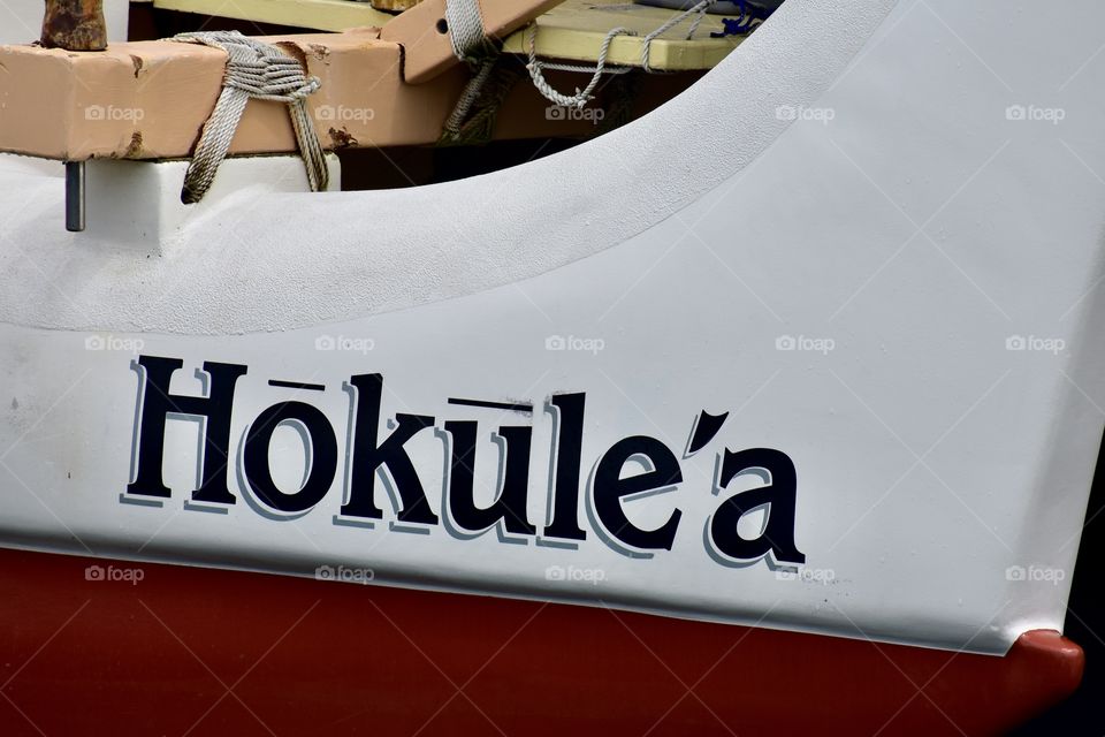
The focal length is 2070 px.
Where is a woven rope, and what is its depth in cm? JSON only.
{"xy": [237, 91], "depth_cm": 296.8}
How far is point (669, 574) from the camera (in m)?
2.740
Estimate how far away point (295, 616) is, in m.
2.867
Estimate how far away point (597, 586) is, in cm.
276.3
